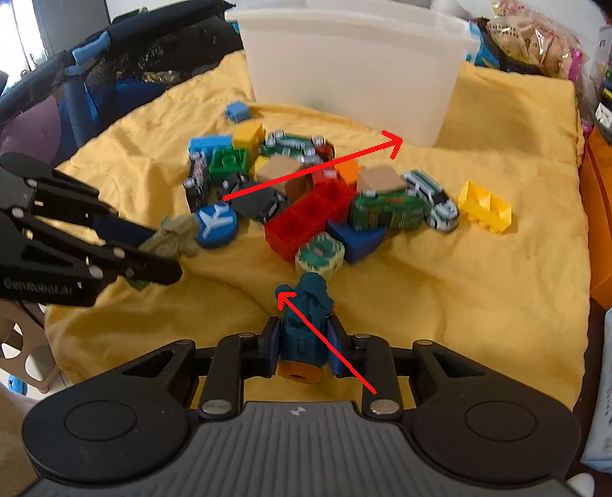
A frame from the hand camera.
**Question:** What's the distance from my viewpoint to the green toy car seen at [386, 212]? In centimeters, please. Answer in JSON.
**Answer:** {"answer_cm": 18.2}

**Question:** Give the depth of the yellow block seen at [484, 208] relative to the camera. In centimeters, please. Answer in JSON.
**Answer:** {"answer_cm": 18.7}

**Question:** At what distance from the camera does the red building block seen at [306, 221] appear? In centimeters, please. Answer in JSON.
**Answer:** {"answer_cm": 18.0}

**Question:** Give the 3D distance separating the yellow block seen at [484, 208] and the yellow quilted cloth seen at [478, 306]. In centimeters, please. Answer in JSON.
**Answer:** {"answer_cm": 7.9}

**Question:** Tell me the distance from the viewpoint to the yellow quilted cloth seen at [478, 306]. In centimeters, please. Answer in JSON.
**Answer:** {"answer_cm": 16.1}

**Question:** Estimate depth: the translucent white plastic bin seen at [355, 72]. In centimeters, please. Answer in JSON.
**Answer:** {"answer_cm": 22.7}

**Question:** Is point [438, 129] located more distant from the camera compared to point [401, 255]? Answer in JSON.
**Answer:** {"answer": true}

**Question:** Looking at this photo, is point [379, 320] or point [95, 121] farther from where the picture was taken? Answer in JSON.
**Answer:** {"answer": "point [95, 121]"}

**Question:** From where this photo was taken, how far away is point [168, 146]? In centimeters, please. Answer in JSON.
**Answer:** {"answer_cm": 26.6}

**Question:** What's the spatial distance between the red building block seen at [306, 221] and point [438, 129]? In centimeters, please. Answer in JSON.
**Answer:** {"answer_cm": 18.0}

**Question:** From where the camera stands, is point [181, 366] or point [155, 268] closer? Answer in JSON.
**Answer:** {"answer": "point [181, 366]"}

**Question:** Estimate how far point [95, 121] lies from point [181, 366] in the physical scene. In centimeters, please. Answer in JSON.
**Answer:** {"answer_cm": 51.1}

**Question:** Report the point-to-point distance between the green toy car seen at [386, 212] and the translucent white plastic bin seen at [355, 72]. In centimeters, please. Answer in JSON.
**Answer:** {"answer_cm": 15.2}

